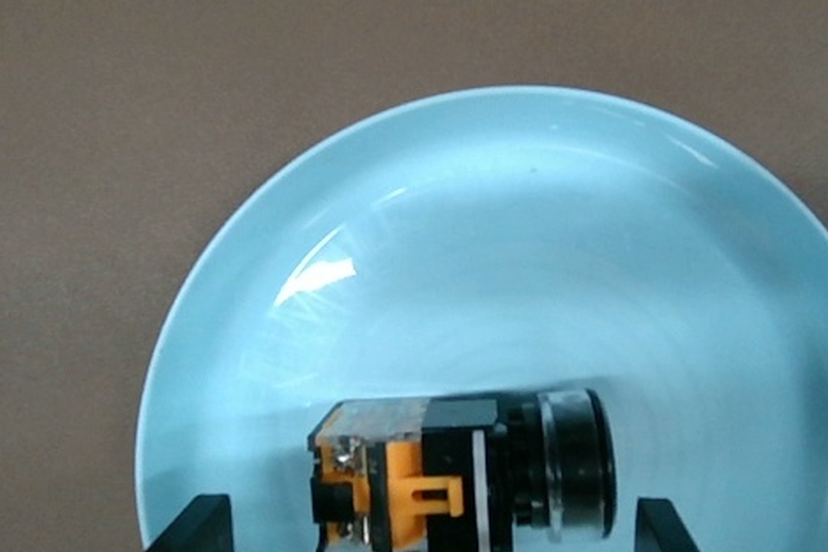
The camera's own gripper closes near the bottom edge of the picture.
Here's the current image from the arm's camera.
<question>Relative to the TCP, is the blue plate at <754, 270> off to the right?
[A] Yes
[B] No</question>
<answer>[A] Yes</answer>
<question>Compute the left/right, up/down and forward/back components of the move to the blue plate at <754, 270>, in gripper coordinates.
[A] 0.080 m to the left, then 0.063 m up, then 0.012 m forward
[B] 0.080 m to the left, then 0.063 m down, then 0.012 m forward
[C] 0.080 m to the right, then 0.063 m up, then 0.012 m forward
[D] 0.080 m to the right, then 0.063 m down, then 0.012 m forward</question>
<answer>[C] 0.080 m to the right, then 0.063 m up, then 0.012 m forward</answer>
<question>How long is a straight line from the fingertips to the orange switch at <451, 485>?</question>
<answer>0.025 m</answer>
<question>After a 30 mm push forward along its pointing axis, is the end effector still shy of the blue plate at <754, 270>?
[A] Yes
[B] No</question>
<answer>[B] No</answer>
